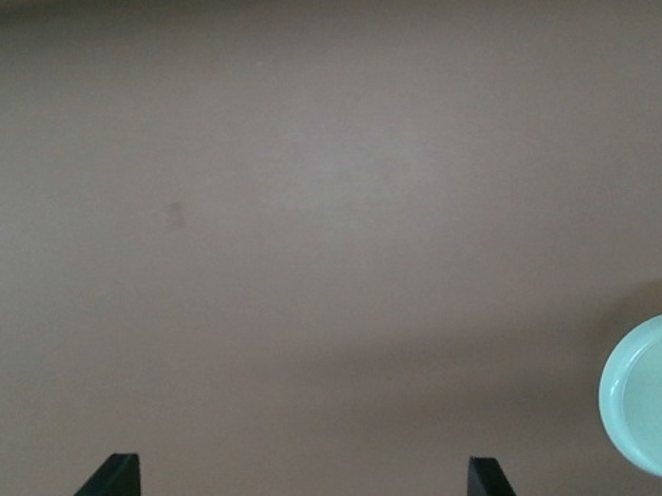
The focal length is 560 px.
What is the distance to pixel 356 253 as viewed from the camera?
604 mm

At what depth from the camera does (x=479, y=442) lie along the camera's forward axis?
595 mm

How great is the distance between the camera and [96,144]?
63.6 centimetres

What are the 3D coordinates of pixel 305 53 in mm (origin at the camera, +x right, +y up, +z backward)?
(-27, 210, -604)

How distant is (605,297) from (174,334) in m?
0.472

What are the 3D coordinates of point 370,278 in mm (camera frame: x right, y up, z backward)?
(43, -34, -603)

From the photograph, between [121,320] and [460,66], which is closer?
[460,66]

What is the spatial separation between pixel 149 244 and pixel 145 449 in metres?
0.238

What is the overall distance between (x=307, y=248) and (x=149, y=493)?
342mm

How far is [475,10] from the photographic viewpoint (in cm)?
58.2

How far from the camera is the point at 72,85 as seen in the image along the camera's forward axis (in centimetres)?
63.7

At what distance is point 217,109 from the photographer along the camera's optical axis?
618 mm

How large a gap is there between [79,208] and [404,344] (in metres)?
0.400

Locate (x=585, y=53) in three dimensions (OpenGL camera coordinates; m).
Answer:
(0.263, 0.201, -0.569)

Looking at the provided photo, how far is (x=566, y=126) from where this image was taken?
574 millimetres

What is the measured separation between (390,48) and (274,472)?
1.590 ft

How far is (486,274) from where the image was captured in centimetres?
58.8

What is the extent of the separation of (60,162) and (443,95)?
438 mm

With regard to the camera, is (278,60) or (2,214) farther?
(2,214)

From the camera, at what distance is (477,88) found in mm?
583
